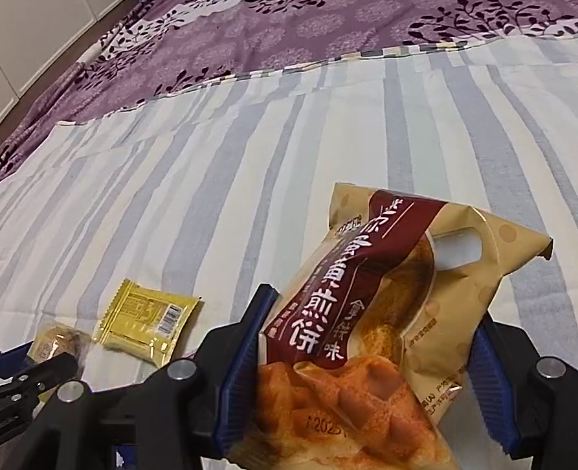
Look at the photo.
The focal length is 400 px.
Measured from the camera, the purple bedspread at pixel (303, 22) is 28.5 inches away.
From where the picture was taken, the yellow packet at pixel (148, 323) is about 9.6 inches away.
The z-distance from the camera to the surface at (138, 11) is 48.1 inches.
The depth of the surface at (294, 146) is 13.5 inches.
